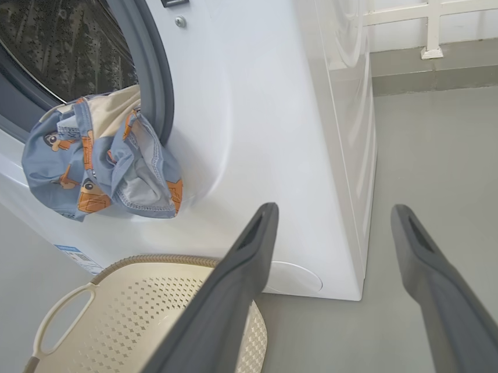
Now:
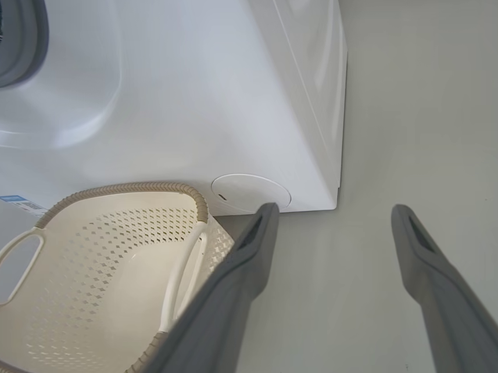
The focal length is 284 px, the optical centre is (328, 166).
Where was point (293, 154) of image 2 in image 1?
[334, 253]
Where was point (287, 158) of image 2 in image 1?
[328, 256]
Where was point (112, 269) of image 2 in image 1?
[142, 329]
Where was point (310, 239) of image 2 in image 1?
[333, 328]
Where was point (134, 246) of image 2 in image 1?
[166, 308]
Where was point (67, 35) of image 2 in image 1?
[182, 147]
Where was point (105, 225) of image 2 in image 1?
[148, 286]
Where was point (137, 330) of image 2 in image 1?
out of view
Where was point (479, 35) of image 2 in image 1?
[495, 149]
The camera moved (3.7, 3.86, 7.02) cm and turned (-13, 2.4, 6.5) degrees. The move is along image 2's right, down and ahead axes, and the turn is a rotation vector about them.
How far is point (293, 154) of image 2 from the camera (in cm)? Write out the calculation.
In image 1: (334, 253)
Lens distortion: small
Corrected for the turn = (334, 253) rotated by (13, -2.4, -6.5) degrees = (328, 186)
Disparity in x = 328 - 293 = 35 px
Pixels from centre = 328 - 328 = 0 px
Depth = (focal length · move right - pixels from centre · move ahead) / disparity = (284 · 3.7 - 0 · 7.02) / 35 = (1050.8 - 0) / 35 = 1050.8 / 35 = 30.0 cm
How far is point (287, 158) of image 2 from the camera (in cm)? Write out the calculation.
In image 1: (328, 256)
Lens distortion: small
Corrected for the turn = (328, 256) rotated by (13, -2.4, -6.5) degrees = (323, 189)
Disparity in x = 323 - 287 = 36 px
Pixels from centre = 323 - 328 = -5 px
Depth = (focal length · move right - pixels from centre · move ahead) / disparity = (284 · 3.7 - (-5) · 7.02) / 36 = (1050.8 - (-35.1)) / 36 = 1085.9 / 36 = 30.2 cm
